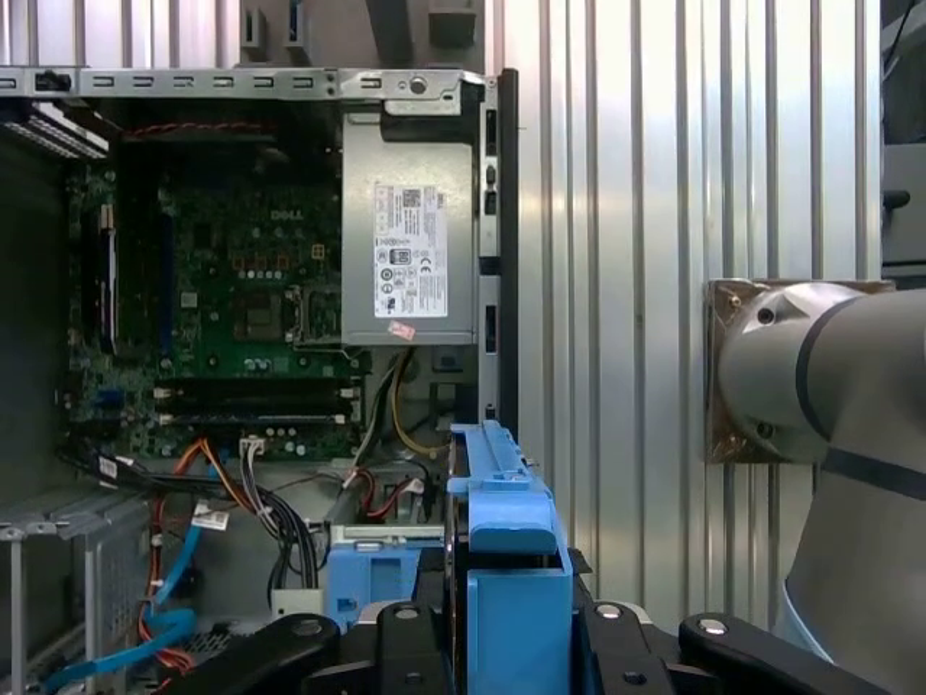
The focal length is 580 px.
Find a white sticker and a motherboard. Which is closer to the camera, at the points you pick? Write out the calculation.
White sticker: pixel (410, 239), depth ≈ 33.5 cm
Motherboard: pixel (204, 319), depth ≈ 47.3 cm
Compare the depths: 33.5 < 47.3
Closer to the camera: white sticker
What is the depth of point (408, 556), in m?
0.33
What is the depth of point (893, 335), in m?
0.34
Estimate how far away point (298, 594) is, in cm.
33.2
